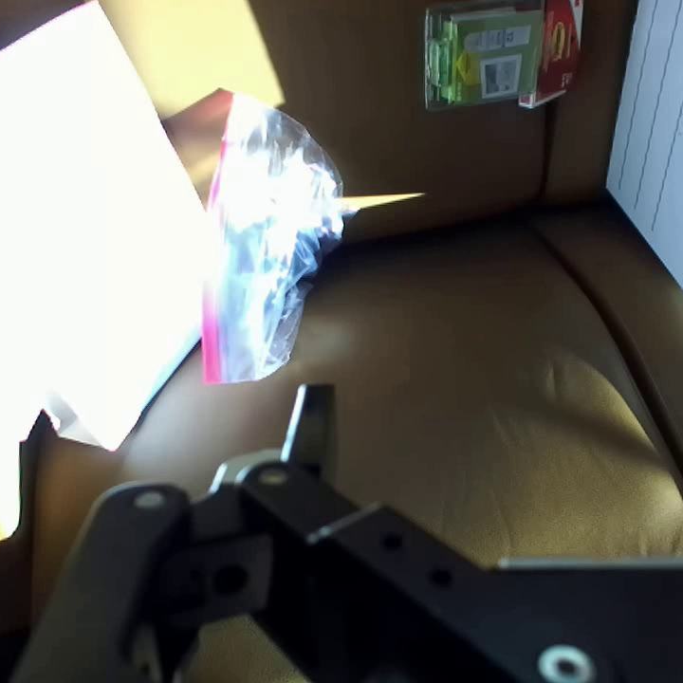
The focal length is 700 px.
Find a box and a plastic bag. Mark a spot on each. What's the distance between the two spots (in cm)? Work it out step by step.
Box: at (678, 133), depth ≈ 66.4 cm
Plastic bag: at (263, 246), depth ≈ 67.2 cm
Offset in the image plane ≈ 41.1 cm
Depth offset = 67.2 − 66.4 = 0.8 cm
Distance = √(offset in the image plane² + depth offset²) = √(41.1² + 0.8²) = 41.1 cm
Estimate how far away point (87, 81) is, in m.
0.557
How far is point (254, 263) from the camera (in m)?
0.663
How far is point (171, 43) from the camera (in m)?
0.596
